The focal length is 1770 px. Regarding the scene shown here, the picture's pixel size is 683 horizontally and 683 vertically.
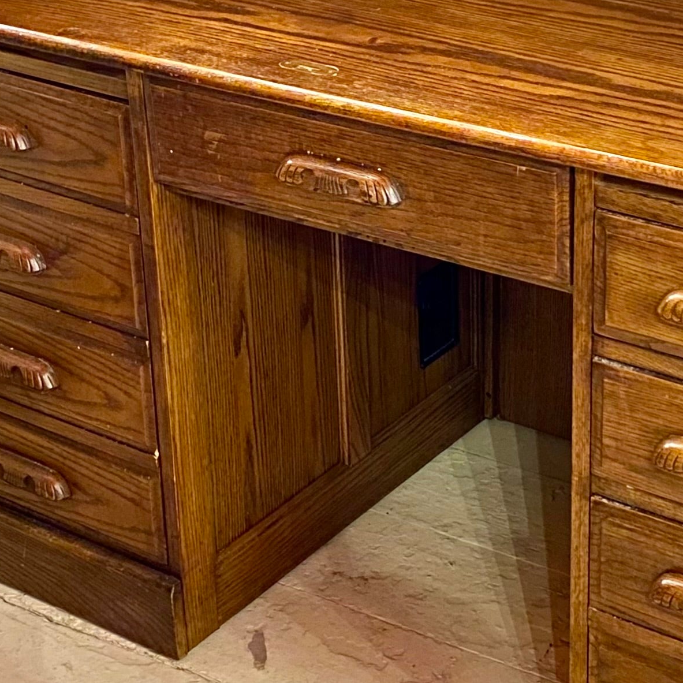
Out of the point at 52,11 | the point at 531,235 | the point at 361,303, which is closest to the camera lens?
the point at 531,235

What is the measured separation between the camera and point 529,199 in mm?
1762

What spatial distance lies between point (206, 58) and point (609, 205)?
0.51 metres

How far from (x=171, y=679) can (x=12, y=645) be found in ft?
0.77

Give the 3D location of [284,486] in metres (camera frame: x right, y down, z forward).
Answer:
(-0.08, 0.20, 2.52)

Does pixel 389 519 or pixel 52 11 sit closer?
pixel 52 11

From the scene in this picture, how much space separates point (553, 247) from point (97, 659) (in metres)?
0.97

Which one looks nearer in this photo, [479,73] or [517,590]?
[479,73]

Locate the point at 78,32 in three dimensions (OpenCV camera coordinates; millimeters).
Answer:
(-303, -357, 2054)

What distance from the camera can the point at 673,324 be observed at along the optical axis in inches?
68.2

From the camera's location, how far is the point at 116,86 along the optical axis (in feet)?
6.75

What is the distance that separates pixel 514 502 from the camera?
269 centimetres

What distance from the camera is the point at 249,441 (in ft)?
7.93

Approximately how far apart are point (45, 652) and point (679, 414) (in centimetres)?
103

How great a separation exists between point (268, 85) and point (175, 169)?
23 centimetres

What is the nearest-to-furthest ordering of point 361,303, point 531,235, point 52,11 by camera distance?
point 531,235
point 52,11
point 361,303

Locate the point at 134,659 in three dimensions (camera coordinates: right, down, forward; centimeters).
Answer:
(-27, 42, 241)

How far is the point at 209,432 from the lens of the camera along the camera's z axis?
233cm

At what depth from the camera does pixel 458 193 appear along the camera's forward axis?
1.82m

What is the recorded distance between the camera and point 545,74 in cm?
186

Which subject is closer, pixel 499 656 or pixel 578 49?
pixel 578 49

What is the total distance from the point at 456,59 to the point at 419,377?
90cm

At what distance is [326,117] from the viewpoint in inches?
74.0
